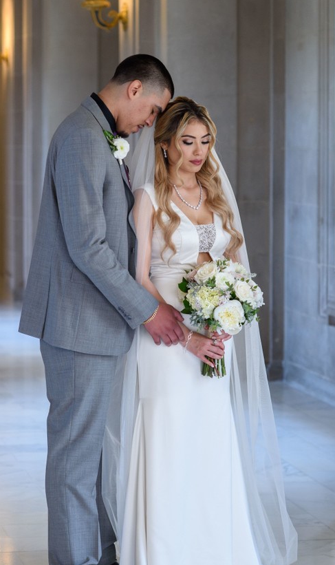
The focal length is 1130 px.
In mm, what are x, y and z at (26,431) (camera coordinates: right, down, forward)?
(-933, 982, 7456)

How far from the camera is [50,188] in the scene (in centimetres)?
413

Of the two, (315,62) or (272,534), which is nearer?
(272,534)

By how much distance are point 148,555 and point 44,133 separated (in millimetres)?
10389

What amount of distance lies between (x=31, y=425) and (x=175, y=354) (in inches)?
139

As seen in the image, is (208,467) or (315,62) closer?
(208,467)

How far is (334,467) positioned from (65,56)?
847 cm

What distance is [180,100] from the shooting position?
4.34 metres

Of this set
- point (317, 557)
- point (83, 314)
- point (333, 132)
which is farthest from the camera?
point (333, 132)

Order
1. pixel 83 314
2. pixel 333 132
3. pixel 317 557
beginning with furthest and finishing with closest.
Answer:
pixel 333 132 → pixel 317 557 → pixel 83 314

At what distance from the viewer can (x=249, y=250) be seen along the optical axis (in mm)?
9291

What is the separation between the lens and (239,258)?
453 centimetres

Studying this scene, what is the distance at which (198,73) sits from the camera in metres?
8.88

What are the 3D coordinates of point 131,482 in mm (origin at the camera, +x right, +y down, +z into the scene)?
(-138, 757, 4271)

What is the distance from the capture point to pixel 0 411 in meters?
8.13

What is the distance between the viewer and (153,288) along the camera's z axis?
4319 mm

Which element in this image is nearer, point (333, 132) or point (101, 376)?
point (101, 376)

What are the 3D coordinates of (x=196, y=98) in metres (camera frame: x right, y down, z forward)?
(0.23, -1.43, 8.88)

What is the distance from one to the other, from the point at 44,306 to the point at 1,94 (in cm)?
1389

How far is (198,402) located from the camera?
431 cm

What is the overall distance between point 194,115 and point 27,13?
10915 millimetres

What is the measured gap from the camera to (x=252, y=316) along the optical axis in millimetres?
4260

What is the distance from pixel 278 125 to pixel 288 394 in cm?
218
